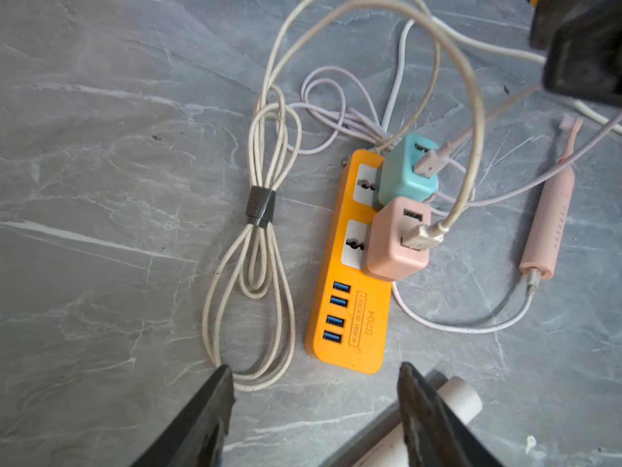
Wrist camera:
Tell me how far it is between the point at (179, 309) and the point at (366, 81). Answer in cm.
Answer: 28.0 centimetres
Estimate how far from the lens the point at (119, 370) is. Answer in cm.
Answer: 17.2 centimetres
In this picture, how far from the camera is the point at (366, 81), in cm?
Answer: 29.0 centimetres
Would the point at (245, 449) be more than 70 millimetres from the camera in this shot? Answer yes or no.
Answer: Yes
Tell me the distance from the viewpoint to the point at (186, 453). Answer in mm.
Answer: 66 millimetres
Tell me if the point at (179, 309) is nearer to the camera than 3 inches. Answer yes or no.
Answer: No
